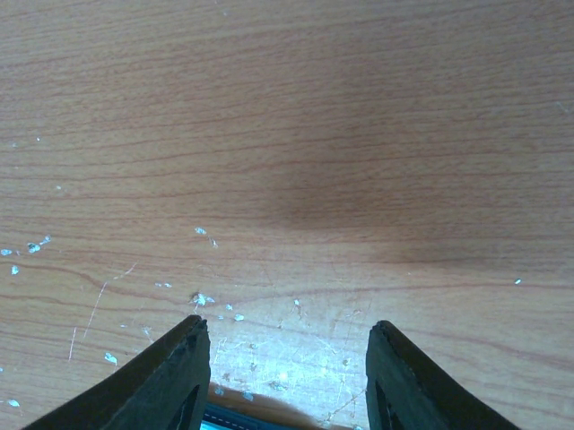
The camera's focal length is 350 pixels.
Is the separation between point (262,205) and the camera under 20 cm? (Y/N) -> Y
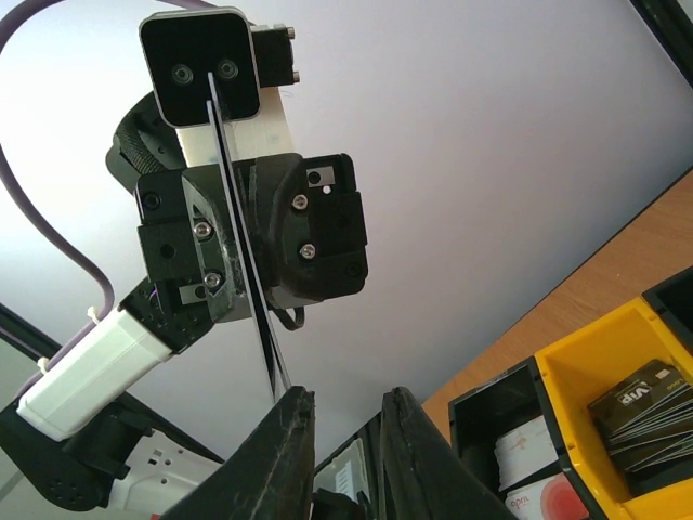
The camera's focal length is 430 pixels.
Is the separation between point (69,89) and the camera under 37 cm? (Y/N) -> N
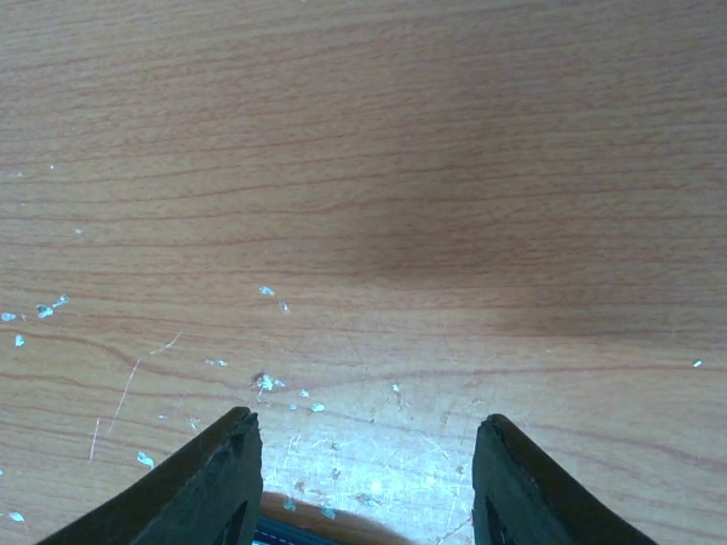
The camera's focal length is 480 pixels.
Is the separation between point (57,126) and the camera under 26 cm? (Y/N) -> Y
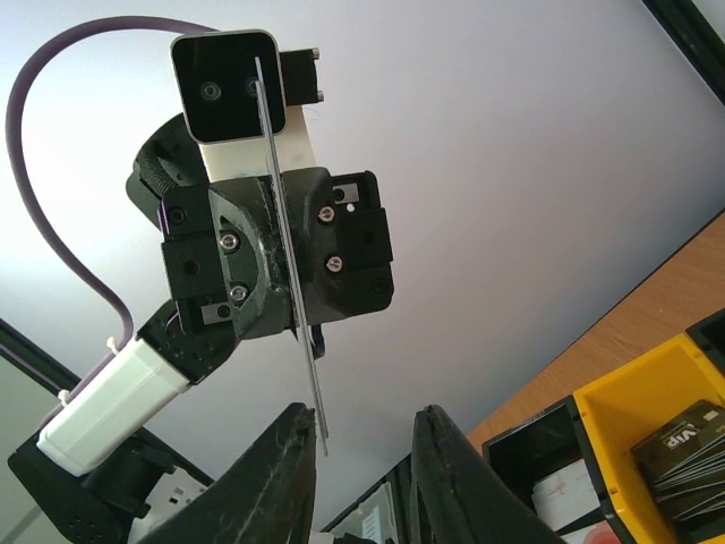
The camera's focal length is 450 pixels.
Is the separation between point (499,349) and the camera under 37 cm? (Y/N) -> N
